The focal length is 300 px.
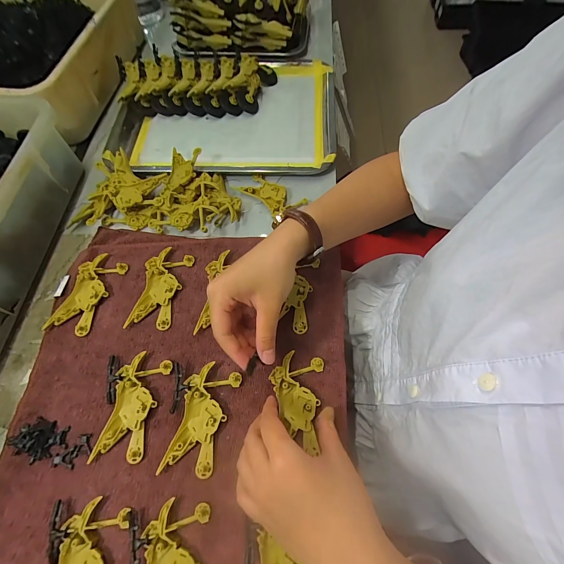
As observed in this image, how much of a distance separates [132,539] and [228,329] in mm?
196

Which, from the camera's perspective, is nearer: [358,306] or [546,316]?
[546,316]

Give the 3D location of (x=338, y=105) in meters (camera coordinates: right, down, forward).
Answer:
(0.099, -0.310, 0.524)

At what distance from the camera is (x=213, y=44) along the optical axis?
1.719 feet

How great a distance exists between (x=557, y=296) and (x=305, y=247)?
17.5cm

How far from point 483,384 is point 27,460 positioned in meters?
0.401

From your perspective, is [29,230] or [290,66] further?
[290,66]

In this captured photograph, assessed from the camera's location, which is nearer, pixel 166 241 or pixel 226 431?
pixel 226 431

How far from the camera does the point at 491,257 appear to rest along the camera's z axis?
0.651 ft

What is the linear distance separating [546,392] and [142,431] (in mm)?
324

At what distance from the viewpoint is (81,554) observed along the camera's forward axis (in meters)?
0.253

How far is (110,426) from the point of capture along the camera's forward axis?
29.5 cm

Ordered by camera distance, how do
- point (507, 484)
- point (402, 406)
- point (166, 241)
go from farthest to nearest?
point (166, 241), point (402, 406), point (507, 484)

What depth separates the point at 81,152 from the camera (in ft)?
1.564

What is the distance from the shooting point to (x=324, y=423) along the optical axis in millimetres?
268

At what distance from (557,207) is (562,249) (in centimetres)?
2.6

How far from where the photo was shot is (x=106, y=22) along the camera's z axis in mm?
460

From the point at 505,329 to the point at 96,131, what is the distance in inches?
23.44

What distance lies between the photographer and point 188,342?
0.336 meters

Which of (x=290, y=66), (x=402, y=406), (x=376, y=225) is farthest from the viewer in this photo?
(x=290, y=66)

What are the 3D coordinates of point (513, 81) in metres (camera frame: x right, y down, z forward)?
(0.160, -0.139, 0.206)

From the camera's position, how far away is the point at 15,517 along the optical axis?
27.1 centimetres

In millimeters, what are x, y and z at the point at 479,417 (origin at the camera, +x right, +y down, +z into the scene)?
(126, 87, 190)
